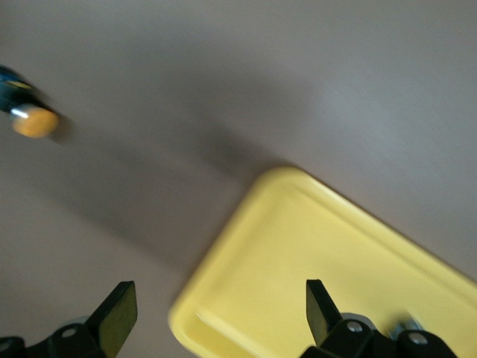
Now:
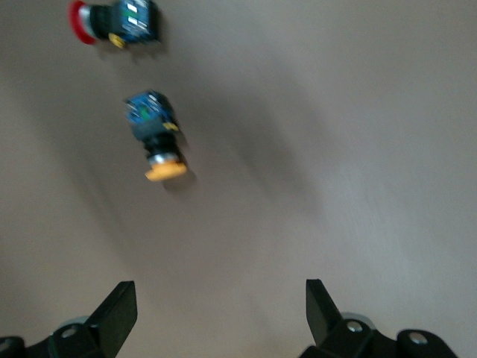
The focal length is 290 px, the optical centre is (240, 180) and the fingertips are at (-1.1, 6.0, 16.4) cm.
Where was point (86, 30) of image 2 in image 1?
out of view
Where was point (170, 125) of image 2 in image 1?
[16, 84]
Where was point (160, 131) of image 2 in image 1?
[11, 94]
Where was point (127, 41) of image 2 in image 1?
out of view
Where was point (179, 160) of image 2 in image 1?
[46, 110]
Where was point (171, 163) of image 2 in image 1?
[37, 115]
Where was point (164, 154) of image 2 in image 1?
[20, 107]
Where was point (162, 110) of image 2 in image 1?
[3, 76]
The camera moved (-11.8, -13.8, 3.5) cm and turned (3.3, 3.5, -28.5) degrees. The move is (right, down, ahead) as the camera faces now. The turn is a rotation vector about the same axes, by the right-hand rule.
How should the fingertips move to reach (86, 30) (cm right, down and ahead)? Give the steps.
Same point in image 1: out of view, so can't triangulate
Depth ≈ 27.1 cm
Right of the camera ≈ -14.6 cm
Down from the camera ≈ -14.2 cm
From the fingertips = (right, down, depth) − fingertips = (-14.6, -14.2, 27.1) − (-1.1, 6.0, 16.4) = (-13.5, -20.2, 10.7) cm
Would closing now pinch that exact spot? no
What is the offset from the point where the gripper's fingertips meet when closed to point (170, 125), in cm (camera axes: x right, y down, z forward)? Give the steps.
Same point in image 1: (16, 84)
Lens distortion: small
With the camera's turn undone = (16, 84) rotated by (-3.3, -3.5, 28.5) degrees = (66, -2)
Shift in y = -2 − 125 = -127 px
Pixels from centre = -2 − 180 = -182 px
Depth = (focal length × move down − pixels from centre × move ahead) ÷ shift = (290 × (-13.8) − (-182) × 3.5) ÷ (-127) = (-4002 − (-637)) ÷ (-127) = -3365 ÷ (-127) = 26.5 cm
Right of the camera = (x − centre x) × depth ÷ focal length = (170 − 240) × 26.5 ÷ 290 = -6.4 cm
Down from the camera = (y − centre y) × depth ÷ focal length = (125 − 180) × 26.5 ÷ 290 = -5.0 cm
From the fingertips = (right, down, depth) − fingertips = (-6.4, -5.0, 26.5) − (-1.1, 6.0, 16.4) = (-5.3, -11.0, 10.1) cm
Would closing now pinch that exact spot? no
